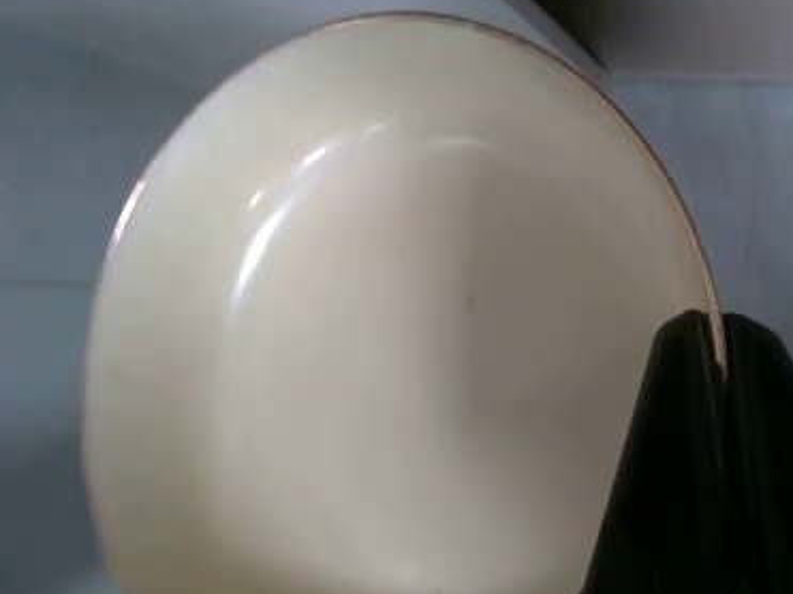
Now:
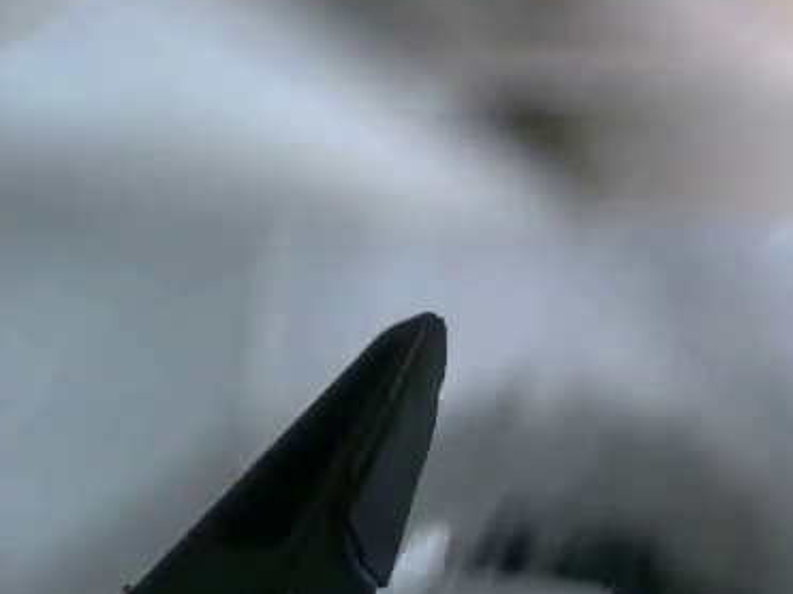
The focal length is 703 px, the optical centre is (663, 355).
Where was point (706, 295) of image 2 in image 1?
[714, 166]
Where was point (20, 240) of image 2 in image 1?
[58, 88]
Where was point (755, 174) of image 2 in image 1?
[757, 25]
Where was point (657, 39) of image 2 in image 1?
out of view
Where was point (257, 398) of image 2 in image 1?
hidden
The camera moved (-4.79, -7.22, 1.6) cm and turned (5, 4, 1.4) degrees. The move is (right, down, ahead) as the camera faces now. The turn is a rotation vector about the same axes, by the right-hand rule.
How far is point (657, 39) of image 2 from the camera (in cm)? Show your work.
In image 1: out of view, so can't triangulate
Estimated depth ≈ 30.4 cm
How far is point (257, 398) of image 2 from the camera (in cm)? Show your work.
In image 1: hidden, so can't triangulate
Estimated depth ≈ 82.0 cm
